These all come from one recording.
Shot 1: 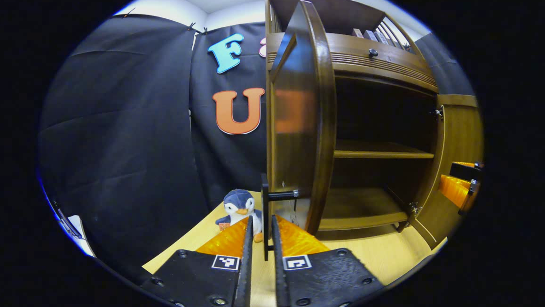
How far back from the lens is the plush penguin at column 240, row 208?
Around 40.3 cm

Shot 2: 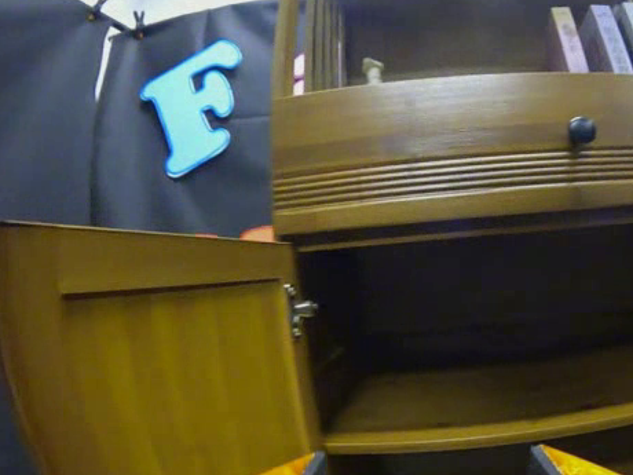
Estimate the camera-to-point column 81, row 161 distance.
Around 81.9 cm

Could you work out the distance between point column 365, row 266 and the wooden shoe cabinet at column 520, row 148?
Around 35.2 cm

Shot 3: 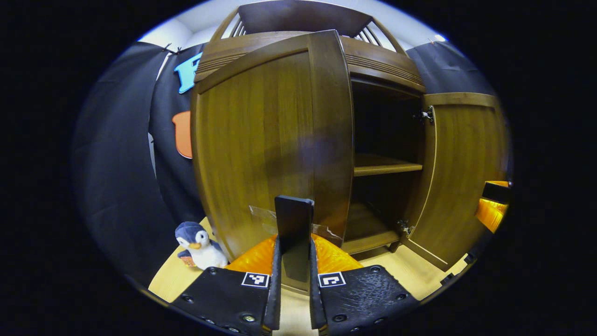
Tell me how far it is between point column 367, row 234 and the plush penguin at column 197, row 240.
Around 49.0 cm

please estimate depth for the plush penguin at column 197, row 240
Around 28.0 cm

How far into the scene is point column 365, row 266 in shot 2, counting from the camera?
Around 63.8 cm

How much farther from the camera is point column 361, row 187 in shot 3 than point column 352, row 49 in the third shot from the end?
37.1 cm

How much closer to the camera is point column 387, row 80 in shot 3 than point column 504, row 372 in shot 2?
28.1 cm

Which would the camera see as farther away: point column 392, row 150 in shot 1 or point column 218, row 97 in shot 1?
Point column 218, row 97 in shot 1

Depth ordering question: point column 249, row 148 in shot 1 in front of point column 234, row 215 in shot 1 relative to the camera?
No

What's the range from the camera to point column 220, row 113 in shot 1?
Around 78.6 cm

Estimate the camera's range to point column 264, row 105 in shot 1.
Around 75.4 cm

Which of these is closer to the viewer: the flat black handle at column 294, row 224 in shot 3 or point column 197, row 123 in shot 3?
The flat black handle at column 294, row 224 in shot 3

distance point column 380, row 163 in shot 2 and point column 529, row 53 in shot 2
Around 59.8 cm

